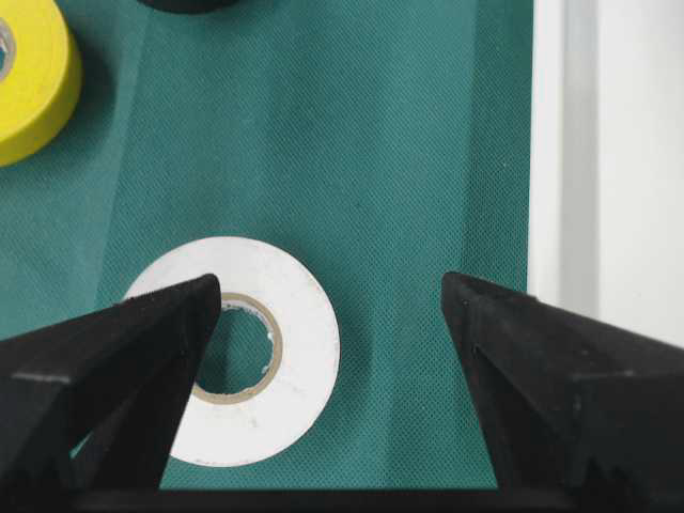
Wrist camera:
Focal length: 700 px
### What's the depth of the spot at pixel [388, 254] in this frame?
0.261 m.

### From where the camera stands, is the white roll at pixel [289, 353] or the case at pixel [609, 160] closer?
The white roll.

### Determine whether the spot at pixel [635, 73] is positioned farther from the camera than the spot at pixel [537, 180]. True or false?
True.

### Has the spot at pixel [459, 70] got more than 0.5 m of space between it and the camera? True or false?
False.

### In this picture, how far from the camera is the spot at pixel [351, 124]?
0.270 m.

